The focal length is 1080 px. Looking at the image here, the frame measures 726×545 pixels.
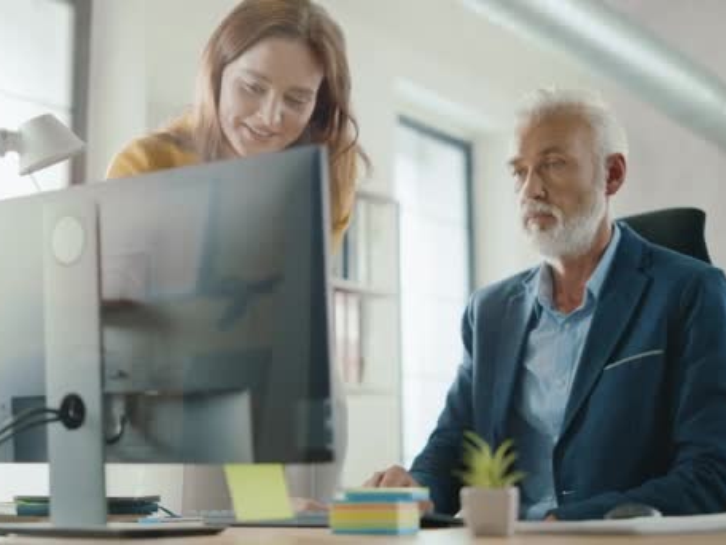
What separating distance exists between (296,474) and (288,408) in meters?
0.96

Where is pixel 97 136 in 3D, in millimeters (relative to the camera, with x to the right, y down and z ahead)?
(-978, -502, 4026)

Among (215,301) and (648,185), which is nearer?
(215,301)

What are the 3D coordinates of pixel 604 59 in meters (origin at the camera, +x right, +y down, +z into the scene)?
(1.15, -1.01, 5.14)

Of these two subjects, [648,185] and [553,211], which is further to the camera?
[648,185]

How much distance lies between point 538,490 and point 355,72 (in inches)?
135

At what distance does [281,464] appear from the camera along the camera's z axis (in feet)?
3.90

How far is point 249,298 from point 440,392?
4.93 meters

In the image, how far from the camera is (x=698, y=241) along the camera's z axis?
2191 mm

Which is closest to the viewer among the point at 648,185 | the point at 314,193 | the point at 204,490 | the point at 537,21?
the point at 314,193

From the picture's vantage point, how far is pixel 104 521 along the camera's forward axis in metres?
1.28

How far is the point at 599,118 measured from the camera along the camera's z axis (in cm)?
213

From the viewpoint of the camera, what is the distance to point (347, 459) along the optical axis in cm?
482

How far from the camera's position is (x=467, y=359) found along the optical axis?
7.18ft

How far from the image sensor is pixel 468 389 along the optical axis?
215cm

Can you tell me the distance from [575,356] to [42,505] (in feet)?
3.27

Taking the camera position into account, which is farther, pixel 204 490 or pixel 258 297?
pixel 204 490

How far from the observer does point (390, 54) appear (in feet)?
17.7

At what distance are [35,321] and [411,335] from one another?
4516mm

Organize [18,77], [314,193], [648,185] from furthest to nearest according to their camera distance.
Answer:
[648,185] > [18,77] > [314,193]

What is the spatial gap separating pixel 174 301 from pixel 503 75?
5.31 metres

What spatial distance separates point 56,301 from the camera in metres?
1.31

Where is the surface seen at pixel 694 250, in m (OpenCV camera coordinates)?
(0.67, -0.04, 2.19)
